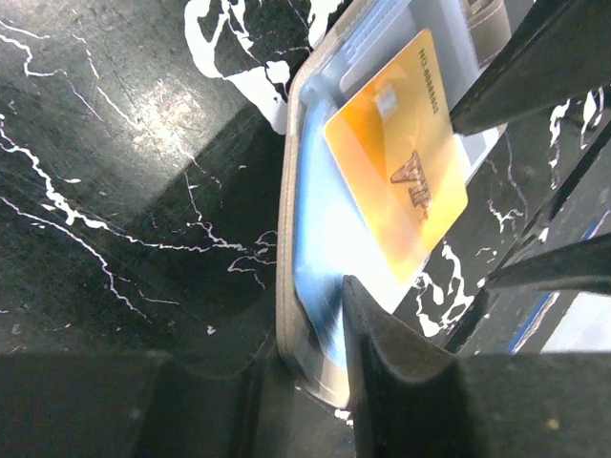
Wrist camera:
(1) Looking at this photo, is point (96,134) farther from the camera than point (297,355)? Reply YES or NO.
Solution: NO
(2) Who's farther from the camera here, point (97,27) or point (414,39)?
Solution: point (414,39)
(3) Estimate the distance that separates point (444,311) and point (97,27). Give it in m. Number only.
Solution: 0.208
